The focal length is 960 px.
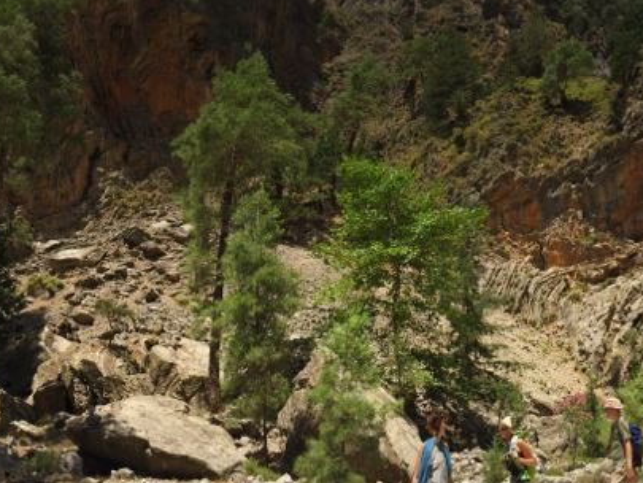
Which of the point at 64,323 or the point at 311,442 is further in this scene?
the point at 64,323

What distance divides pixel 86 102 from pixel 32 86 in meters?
20.2

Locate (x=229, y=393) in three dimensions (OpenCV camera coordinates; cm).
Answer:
(-202, 327, 2072)

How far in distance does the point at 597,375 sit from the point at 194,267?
13.4 metres

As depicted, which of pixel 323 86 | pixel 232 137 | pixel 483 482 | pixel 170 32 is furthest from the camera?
pixel 323 86

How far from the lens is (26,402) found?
78.9 feet

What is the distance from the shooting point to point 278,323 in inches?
814

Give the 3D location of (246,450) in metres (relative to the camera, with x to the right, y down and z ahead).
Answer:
(-1.54, 4.21, 19.40)

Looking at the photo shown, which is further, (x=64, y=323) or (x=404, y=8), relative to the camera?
(x=404, y=8)

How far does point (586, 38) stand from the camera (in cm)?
4993

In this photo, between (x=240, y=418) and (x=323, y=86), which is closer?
(x=240, y=418)

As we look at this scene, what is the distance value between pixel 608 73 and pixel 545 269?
9582 mm

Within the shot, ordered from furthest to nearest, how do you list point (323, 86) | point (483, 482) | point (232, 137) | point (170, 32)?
point (323, 86), point (170, 32), point (232, 137), point (483, 482)

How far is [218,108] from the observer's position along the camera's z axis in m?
25.3

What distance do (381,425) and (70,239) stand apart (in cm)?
2639

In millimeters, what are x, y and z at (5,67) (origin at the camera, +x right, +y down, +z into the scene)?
(-6474, -3554, 19277)

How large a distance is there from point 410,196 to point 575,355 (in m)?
11.9

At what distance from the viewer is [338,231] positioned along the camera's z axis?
77.1 feet

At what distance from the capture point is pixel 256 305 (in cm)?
2025

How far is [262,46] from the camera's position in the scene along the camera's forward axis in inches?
2100

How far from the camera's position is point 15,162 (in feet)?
72.7

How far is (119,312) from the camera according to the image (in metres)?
29.6

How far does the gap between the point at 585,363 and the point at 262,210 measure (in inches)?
544
